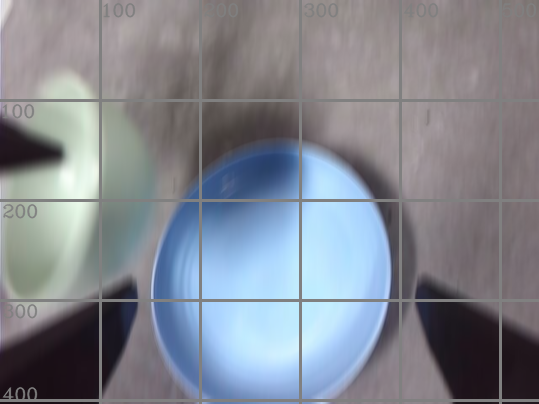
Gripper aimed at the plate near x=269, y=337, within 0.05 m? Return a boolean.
false
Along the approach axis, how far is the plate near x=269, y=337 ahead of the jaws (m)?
about 0.129 m
